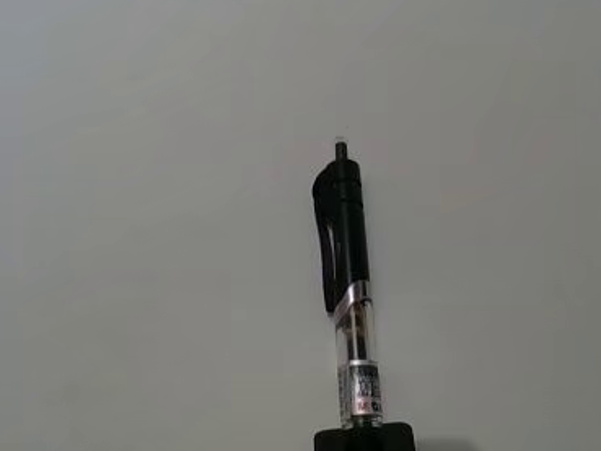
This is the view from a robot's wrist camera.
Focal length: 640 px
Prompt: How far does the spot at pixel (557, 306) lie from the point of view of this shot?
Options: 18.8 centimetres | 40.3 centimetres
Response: 18.8 centimetres

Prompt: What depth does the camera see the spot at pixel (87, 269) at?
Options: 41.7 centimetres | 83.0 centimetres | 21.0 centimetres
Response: 21.0 centimetres

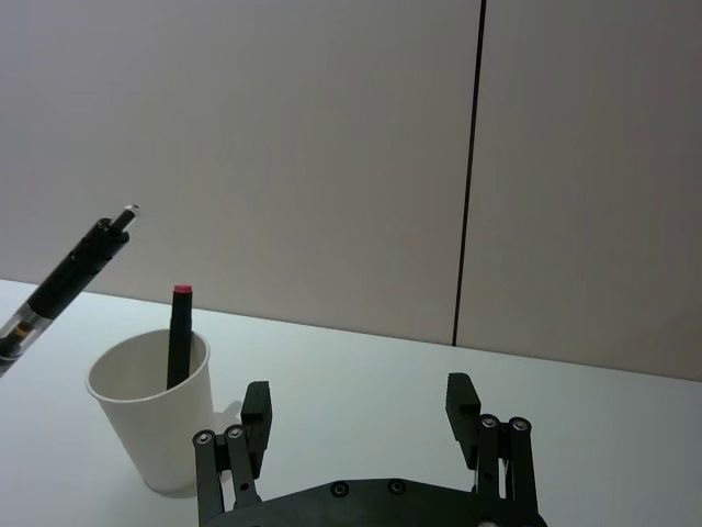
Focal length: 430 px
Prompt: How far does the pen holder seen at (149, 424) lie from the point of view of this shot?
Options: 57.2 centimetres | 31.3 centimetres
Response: 31.3 centimetres

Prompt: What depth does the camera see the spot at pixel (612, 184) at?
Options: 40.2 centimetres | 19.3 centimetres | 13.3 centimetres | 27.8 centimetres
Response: 40.2 centimetres

